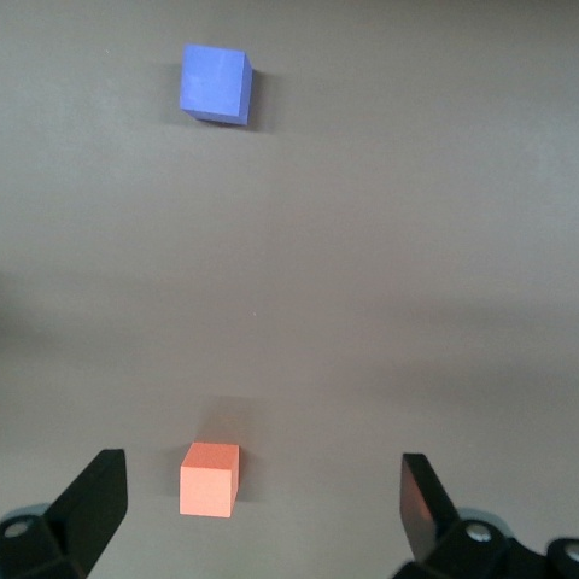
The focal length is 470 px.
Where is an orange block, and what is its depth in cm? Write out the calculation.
Position in the image: (209, 479)
Opposite edges: (207, 516), (212, 443)
Size in pixels = √((212 − 207)² + (516 − 443)²) = 73 px
Actual size ≈ 8.4 cm
Distance = focal length × actual size ÷ size in pixels = 470 × 8.4 ÷ 73 = 54.1 cm
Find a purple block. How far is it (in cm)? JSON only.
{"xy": [214, 83], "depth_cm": 45.2}
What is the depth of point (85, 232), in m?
0.543
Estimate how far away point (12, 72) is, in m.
0.508
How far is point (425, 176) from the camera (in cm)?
52.3
